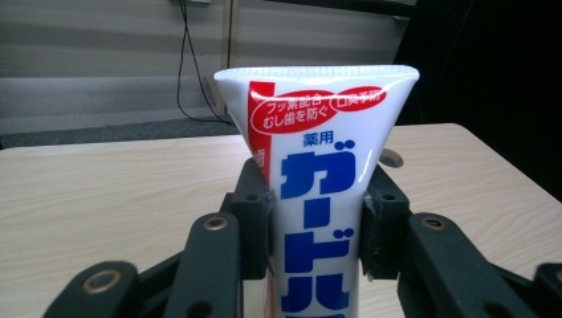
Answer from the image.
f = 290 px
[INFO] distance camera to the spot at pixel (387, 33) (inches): 60.2
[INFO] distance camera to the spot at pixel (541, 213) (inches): 17.0
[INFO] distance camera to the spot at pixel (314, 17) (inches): 53.2
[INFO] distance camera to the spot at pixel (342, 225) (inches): 3.3
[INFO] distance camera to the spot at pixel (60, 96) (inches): 48.6
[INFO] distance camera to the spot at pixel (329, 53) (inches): 59.2
